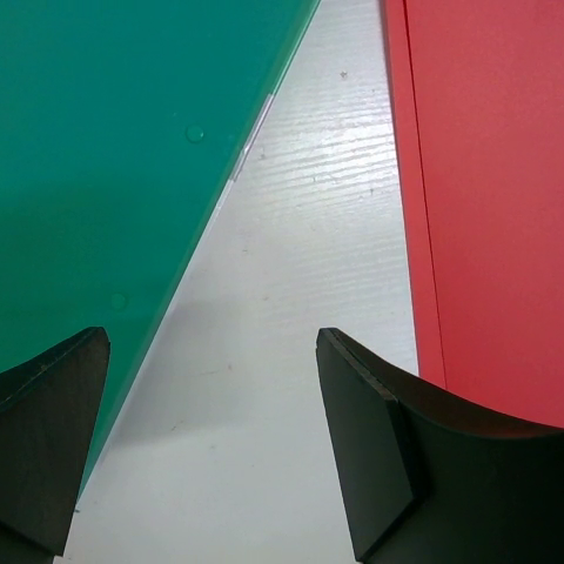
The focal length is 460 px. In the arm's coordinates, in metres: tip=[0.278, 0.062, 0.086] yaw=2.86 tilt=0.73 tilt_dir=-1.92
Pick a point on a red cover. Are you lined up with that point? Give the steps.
Red cover: pixel (496, 79)
Spot straight below the gripper: (209, 293)
Gap right in the image ≈ 0.140 m
Gap up in the image ≈ 0.104 m
Image right, in the arm's axes = (cos(yaw), sin(yaw)) = (cos(2.86), sin(2.86)) = (-0.961, 0.278)
Image up, in the arm's axes = (-sin(yaw), cos(yaw)) = (-0.278, -0.961)
Move = gap right * image right + gap up * image up = 0.140 * (-0.961, 0.278) + 0.104 * (-0.278, -0.961) = (-0.163, -0.061) m
Target = tip + move = (0.278, 0.062) + (-0.163, -0.061) = (0.115, 0.001) m
Distance to move = sqrt((-0.163)^2 + (-0.061)^2) = 0.174 m
Lined up (within 0.02 m)? 0.174 >= 0.02, so no
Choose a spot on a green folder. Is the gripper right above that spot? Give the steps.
Green folder: pixel (46, 149)
Spot straight below the gripper: (209, 293)
Gap right in the image ≈ -0.072 m
Gap up in the image ≈ 0.071 m
Image right, in the arm's axes = (cos(yaw), sin(yaw)) = (cos(2.86), sin(2.86)) = (-0.961, 0.278)
Image up, in the arm's axes = (-sin(yaw), cos(yaw)) = (-0.278, -0.961)
Move = gap right * image right + gap up * image up = -0.072 * (-0.961, 0.278) + 0.071 * (-0.278, -0.961) = (0.049, -0.088) m
Target = tip + move = (0.278, 0.062) + (0.049, -0.088) = (0.327, -0.026) m
Distance to move = sqrt(0.049^2 + (-0.088)^2) = 0.101 m
Lined up (within 0.02 m)? 0.101 >= 0.02, so no
